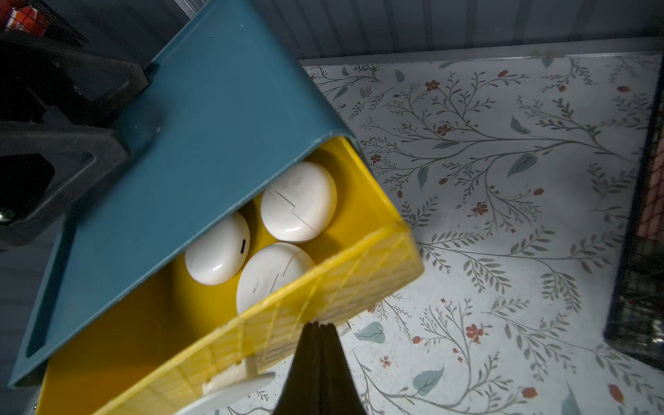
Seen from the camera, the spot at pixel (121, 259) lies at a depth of 4in.
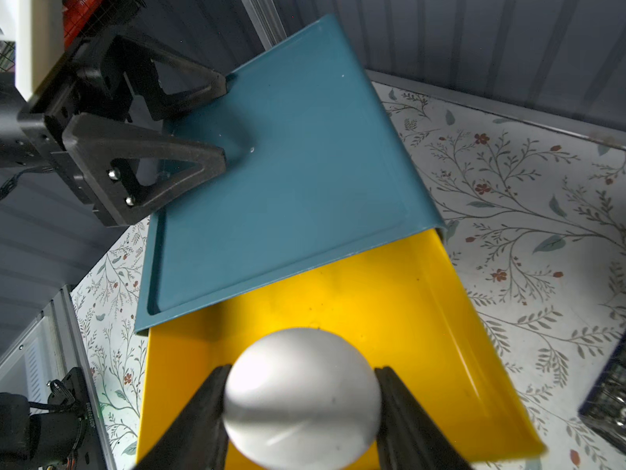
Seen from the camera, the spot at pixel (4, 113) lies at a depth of 6in.
